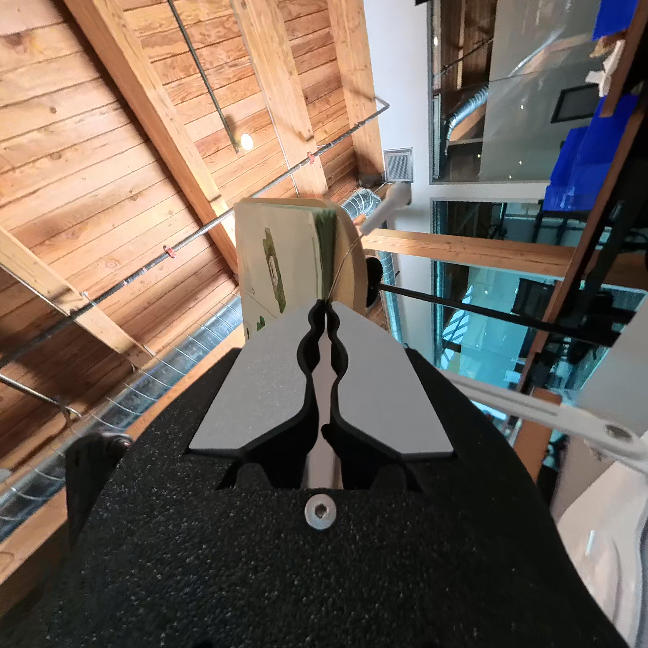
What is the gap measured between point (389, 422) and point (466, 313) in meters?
5.559

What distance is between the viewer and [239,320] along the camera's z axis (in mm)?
2206

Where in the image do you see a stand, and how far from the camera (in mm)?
(350, 266), 147 mm

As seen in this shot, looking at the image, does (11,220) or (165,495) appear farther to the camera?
(11,220)

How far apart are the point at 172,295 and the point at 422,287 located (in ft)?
12.974

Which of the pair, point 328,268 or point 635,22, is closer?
point 328,268

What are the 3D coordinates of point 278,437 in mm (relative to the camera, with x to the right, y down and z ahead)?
(-11, 28, 66)

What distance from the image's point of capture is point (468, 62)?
9.522ft

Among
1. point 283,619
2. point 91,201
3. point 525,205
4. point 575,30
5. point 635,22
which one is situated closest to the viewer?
point 283,619

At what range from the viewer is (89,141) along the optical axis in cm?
186.0

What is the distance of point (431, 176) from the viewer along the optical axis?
3.501m

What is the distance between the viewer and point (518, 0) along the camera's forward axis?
2215mm

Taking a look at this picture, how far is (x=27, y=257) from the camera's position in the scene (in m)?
1.565

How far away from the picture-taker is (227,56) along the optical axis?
2.326 m

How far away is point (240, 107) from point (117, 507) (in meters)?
3.280

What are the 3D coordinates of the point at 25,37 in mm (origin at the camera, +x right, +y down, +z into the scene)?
(-1705, -1634, 1553)

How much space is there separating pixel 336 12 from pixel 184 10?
1.709 meters

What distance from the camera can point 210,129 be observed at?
7.813 feet
